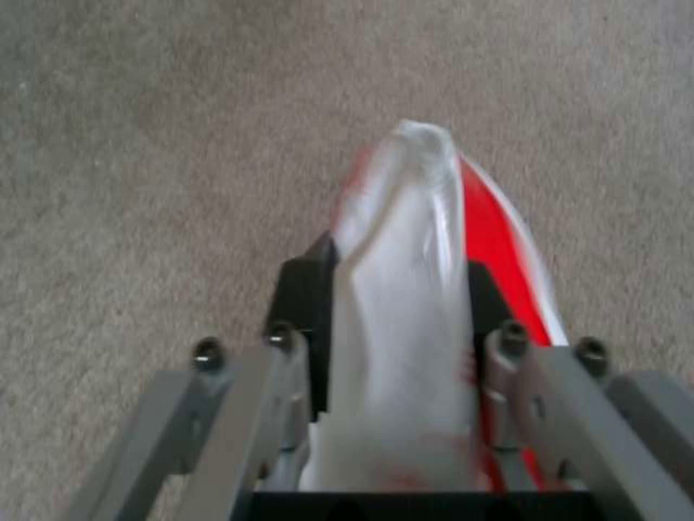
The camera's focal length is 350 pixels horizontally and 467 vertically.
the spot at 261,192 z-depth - 6.8 inches
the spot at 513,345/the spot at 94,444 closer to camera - the spot at 513,345
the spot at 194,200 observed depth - 6.6 inches
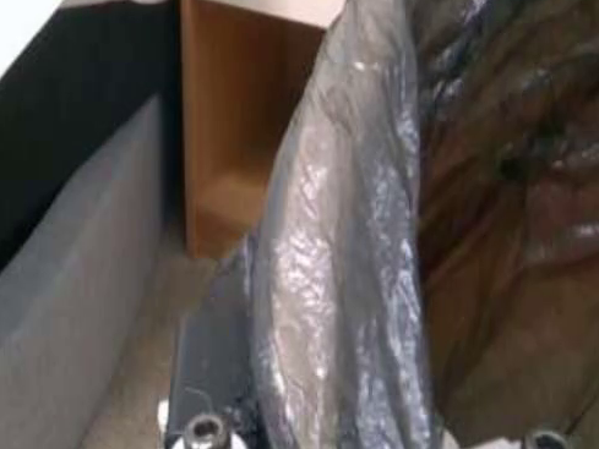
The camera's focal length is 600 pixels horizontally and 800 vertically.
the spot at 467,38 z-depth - 7.0 inches
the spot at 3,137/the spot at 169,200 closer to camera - the spot at 3,137
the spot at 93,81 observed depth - 23.0 inches
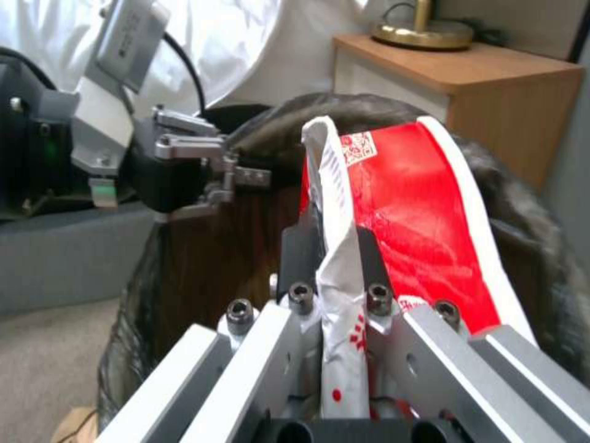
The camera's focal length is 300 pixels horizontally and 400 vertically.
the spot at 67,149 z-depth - 7.1 inches
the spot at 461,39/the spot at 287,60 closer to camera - the spot at 461,39
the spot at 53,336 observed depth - 25.9 inches
